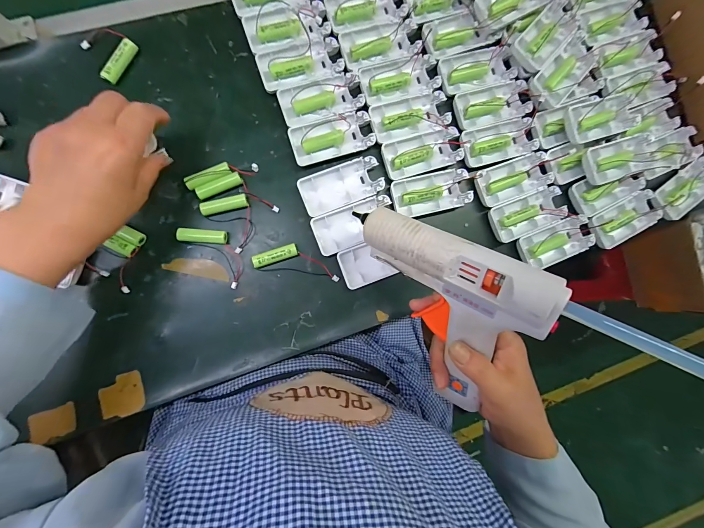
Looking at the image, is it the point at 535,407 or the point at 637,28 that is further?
the point at 637,28

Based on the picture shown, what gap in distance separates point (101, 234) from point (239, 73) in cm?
23.4

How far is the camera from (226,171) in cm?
33.9

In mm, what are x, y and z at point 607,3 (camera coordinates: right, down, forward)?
(328, -333, 394)

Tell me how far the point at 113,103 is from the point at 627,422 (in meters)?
1.693

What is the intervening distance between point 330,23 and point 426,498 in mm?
466

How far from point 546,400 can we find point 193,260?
4.321 feet

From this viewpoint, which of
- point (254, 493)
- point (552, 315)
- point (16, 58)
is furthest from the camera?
point (16, 58)

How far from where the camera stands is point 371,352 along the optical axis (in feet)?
1.376

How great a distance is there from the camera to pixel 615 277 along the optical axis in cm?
75.3

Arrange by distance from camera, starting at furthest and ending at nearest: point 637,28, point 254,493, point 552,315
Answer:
1. point 637,28
2. point 552,315
3. point 254,493

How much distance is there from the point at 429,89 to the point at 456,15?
9.9 centimetres

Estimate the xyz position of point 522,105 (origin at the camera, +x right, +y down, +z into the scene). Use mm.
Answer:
(210, -196, 380)

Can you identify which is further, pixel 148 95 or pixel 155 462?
pixel 148 95

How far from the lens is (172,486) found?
0.187 m

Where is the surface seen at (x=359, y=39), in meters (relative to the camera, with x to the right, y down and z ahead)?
(0.008, -0.263, 0.360)

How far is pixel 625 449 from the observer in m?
1.176

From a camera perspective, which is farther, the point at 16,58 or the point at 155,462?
the point at 16,58

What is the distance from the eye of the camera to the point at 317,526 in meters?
0.170

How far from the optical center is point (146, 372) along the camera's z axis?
1.089ft

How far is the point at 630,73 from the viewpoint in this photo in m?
0.394

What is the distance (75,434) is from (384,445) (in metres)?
0.324
